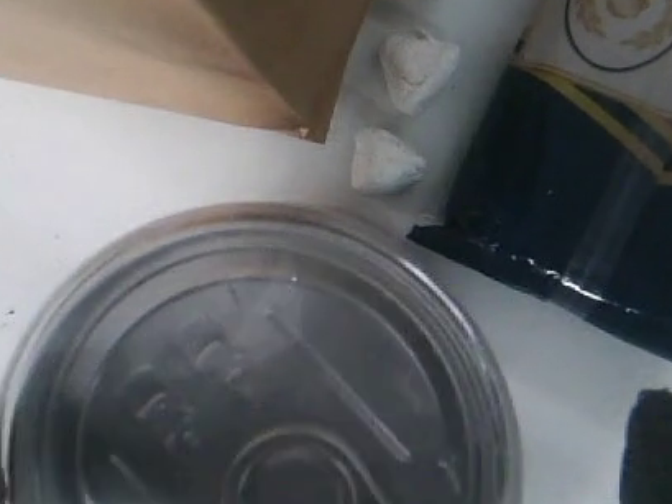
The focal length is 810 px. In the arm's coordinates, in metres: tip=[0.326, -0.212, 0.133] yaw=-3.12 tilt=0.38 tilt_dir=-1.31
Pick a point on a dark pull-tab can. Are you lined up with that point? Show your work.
Dark pull-tab can: pixel (253, 452)
Where the gripper would land: (313, 449)
Gap right in the picture ~ -0.008 m
Gap up in the picture ~ 0.000 m
Picture right, in the arm's axes = (cos(yaw), sin(yaw)) = (cos(-3.12), sin(-3.12)) = (-1.000, -0.022)
Picture up, in the arm's axes = (-sin(yaw), cos(yaw)) = (0.022, -1.000)
Move = gap right * picture right + gap up * picture up = -0.008 * (-1.000, -0.022) + 0.000 * (0.022, -1.000) = (0.008, 0.000) m
New position = tip + move = (0.326, -0.212) + (0.008, 0.000) = (0.334, -0.212) m
Length of the move = sqrt(0.008**2 + 0.000**2) = 0.008 m
Lined up (within 0.02 m)? 0.008 < 0.02, so yes
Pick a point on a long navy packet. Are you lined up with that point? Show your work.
Long navy packet: pixel (616, 206)
Where the gripper would land: (313, 449)
Gap right in the picture ~ 0.069 m
Gap up in the picture ~ 0.040 m
Picture right, in the arm's axes = (cos(yaw), sin(yaw)) = (cos(-3.12), sin(-3.12)) = (-1.000, -0.022)
Picture up, in the arm's axes = (-sin(yaw), cos(yaw)) = (0.022, -1.000)
Move = gap right * picture right + gap up * picture up = 0.069 * (-1.000, -0.022) + 0.040 * (0.022, -1.000) = (-0.068, -0.042) m
New position = tip + move = (0.326, -0.212) + (-0.068, -0.042) = (0.258, -0.254) m
Length of the move = sqrt((-0.068)**2 + (-0.042)**2) = 0.080 m
Lined up (within 0.02 m)? 0.080 >= 0.02, so no
